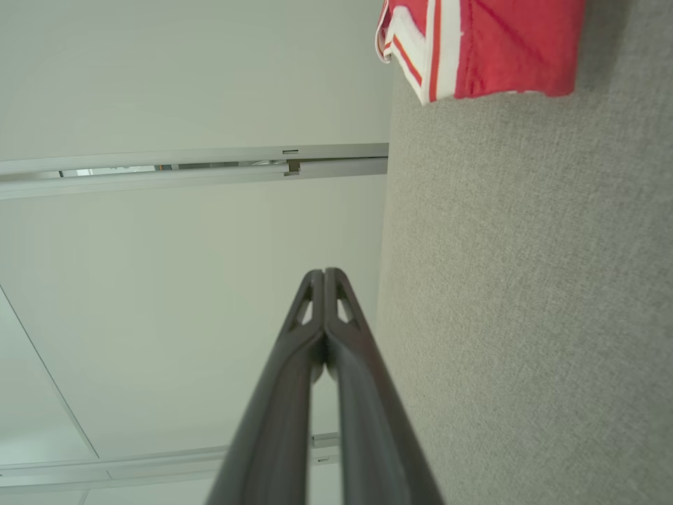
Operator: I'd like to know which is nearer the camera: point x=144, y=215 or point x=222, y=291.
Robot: point x=144, y=215
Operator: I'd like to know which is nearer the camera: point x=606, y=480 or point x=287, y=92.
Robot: point x=606, y=480
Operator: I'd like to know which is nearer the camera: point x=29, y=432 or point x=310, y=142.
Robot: point x=310, y=142
